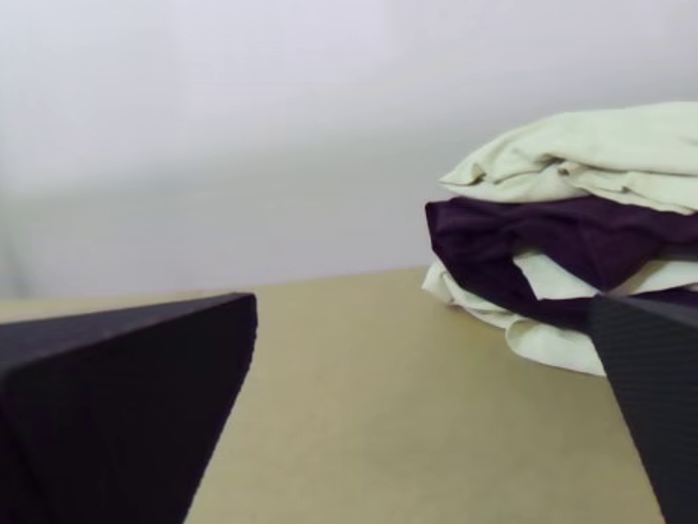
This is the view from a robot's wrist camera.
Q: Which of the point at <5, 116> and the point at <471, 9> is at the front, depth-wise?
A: point at <471, 9>
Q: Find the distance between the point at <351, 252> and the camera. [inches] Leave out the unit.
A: 27.0
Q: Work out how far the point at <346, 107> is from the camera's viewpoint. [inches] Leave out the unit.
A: 24.4
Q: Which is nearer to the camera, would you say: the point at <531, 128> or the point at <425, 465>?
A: point at <425, 465>
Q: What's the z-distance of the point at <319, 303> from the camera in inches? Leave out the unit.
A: 21.1
